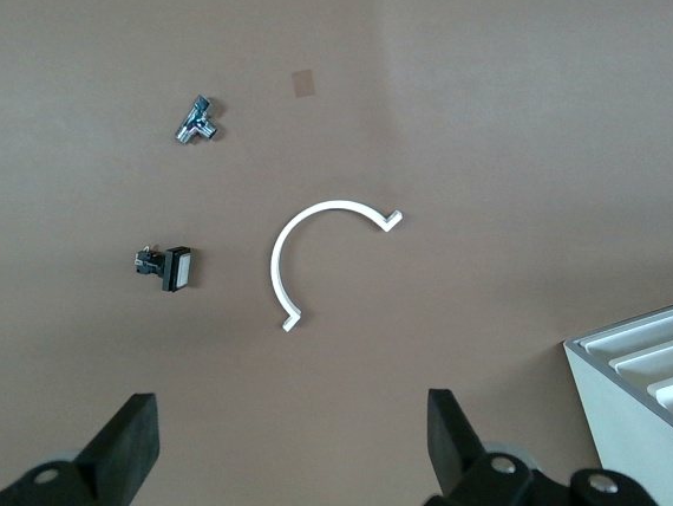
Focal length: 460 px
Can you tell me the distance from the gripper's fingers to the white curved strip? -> 0.395 meters
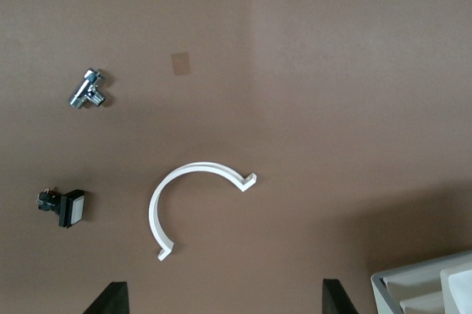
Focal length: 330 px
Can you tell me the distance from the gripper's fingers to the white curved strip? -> 0.326 meters
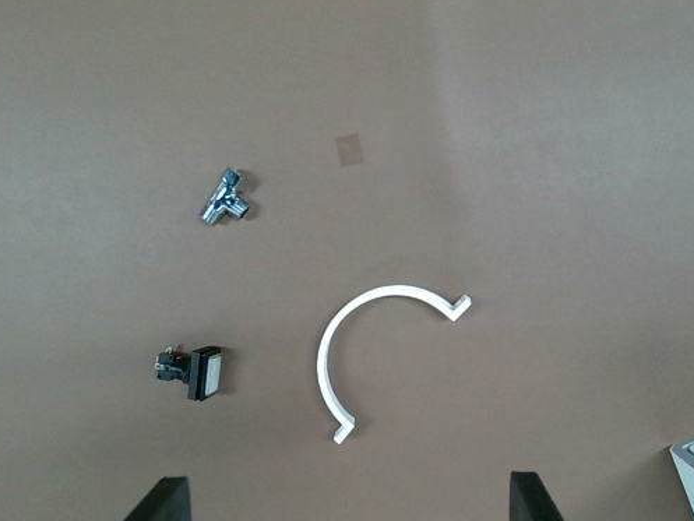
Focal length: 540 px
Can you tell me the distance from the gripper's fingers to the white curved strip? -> 0.388 meters
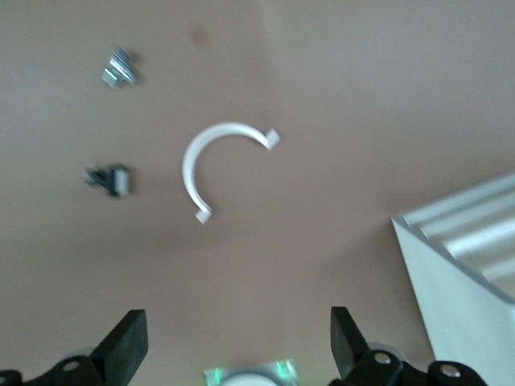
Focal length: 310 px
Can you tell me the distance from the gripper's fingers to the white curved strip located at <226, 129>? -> 0.391 meters
